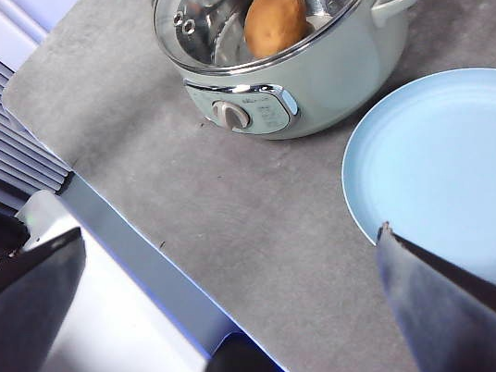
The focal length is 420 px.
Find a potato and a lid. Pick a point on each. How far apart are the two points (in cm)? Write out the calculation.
Potato: at (275, 20), depth: about 41.7 cm
Lid: at (203, 4), depth: about 48.0 cm
Difference in the image plane: about 8.6 cm
Depth difference = 48.0 - 41.7 = 6.3 cm
Straight-line distance = sqrt(difference in the image plane^2 + depth difference^2) = sqrt(8.6^2 + 6.3^2) = 10.7 cm
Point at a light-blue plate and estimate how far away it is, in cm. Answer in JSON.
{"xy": [431, 164], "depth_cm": 38.2}
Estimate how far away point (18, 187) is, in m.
1.59
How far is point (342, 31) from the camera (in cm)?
34.2
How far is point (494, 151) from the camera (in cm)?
36.3
